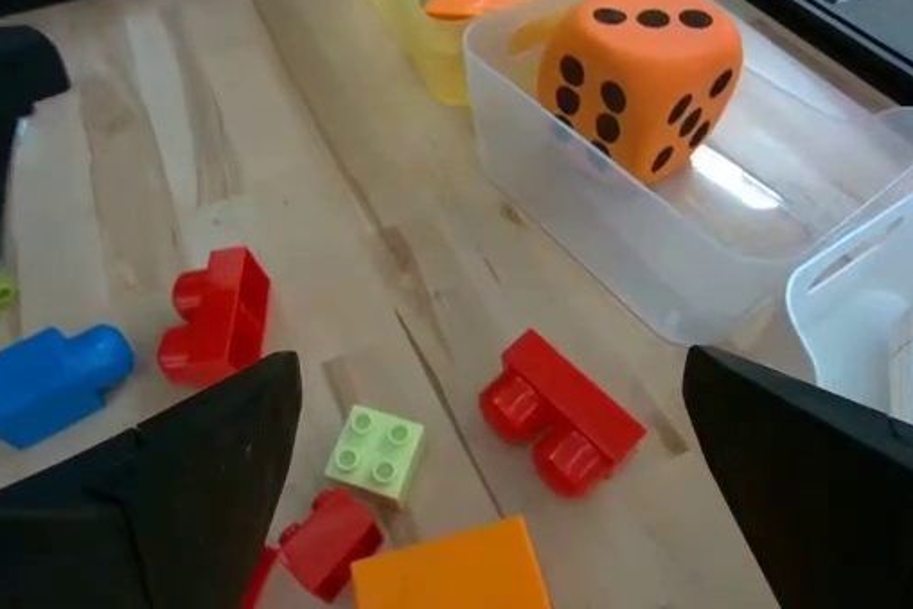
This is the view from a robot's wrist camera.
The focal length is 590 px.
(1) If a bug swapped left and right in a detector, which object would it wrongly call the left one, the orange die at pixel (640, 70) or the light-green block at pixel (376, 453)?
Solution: The orange die
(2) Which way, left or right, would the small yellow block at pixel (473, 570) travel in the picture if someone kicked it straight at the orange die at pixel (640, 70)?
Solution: Right
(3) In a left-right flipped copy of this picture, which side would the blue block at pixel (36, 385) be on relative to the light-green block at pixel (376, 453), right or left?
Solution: Right
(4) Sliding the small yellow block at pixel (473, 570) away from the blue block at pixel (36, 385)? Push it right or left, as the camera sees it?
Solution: Right
